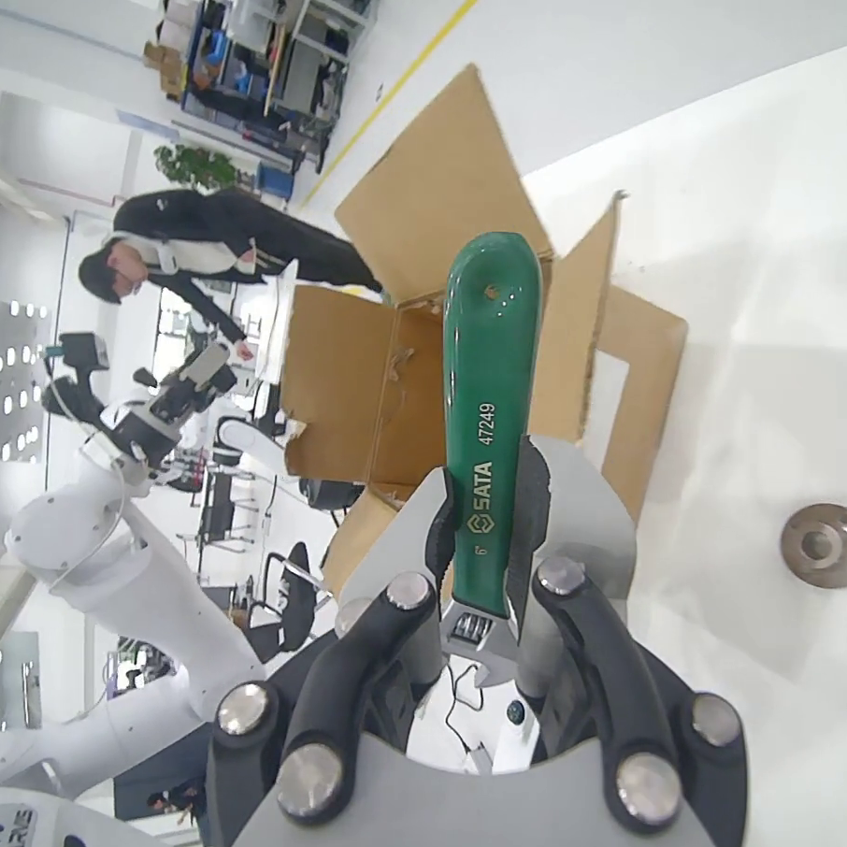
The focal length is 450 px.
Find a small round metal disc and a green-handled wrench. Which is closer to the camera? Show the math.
Small round metal disc: pixel (830, 543), depth ≈ 27.7 cm
Green-handled wrench: pixel (493, 410), depth ≈ 10.8 cm
Compare the depths: 10.8 < 27.7
Closer to the camera: green-handled wrench
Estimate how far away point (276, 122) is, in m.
4.972
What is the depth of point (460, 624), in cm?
14.1
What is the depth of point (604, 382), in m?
0.356
